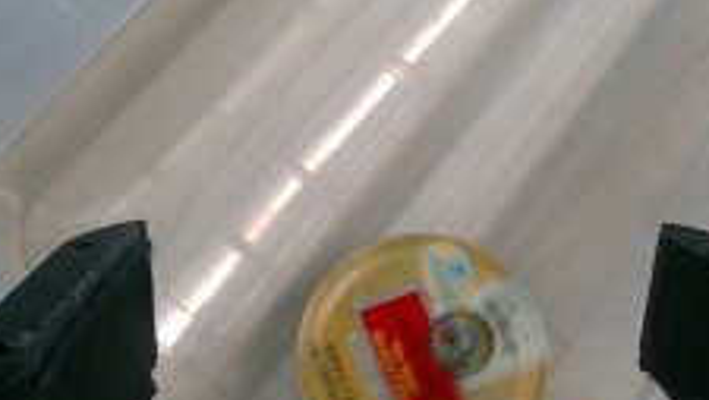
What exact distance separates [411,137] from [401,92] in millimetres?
18

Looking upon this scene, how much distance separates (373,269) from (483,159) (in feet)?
0.192

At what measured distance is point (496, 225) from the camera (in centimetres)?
23.2

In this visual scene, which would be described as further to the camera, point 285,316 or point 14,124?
point 14,124

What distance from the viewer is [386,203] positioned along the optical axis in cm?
23.5

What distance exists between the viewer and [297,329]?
22.1 centimetres

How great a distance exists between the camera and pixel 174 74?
0.253 metres

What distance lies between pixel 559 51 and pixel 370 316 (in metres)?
0.122

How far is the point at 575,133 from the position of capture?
0.243m

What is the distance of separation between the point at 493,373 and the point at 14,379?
0.545 feet

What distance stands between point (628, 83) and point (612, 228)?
0.056 m

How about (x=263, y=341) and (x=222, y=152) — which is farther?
(x=222, y=152)

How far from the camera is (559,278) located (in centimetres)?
22.5

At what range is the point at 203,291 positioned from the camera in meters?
0.226

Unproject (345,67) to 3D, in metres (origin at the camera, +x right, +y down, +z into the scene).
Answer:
(-0.004, -0.048, 0.253)

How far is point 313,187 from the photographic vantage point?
9.36 inches

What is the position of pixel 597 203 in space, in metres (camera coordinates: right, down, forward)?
(0.082, 0.001, 0.234)

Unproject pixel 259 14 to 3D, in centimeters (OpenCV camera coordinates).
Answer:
(-3.6, -7.1, 26.1)

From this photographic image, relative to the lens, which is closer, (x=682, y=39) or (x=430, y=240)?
(x=430, y=240)

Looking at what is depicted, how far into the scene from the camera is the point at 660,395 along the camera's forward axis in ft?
0.697

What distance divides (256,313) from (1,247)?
93mm
